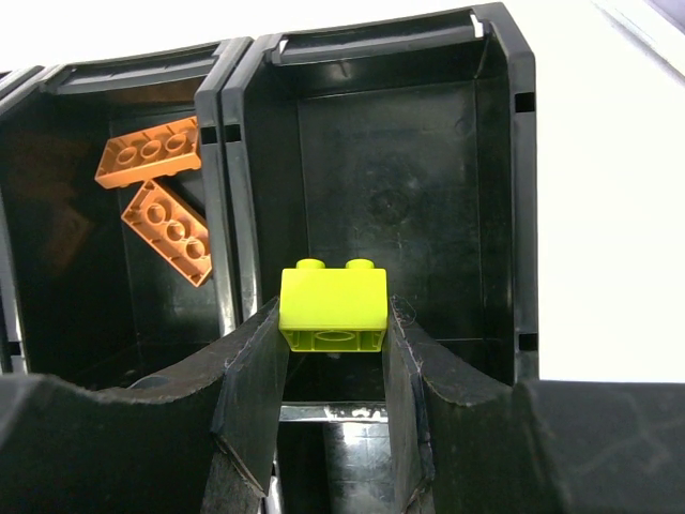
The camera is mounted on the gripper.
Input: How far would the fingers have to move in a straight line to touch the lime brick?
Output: 1.6 centimetres
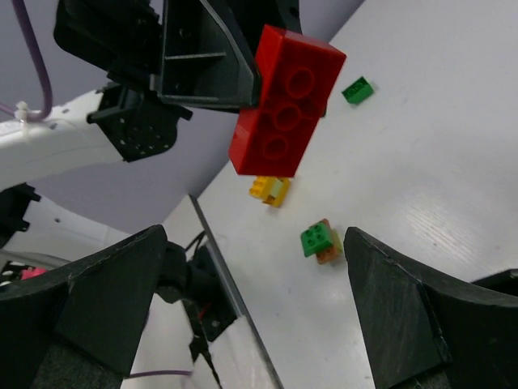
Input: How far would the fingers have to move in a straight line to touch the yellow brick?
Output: 42.1 centimetres
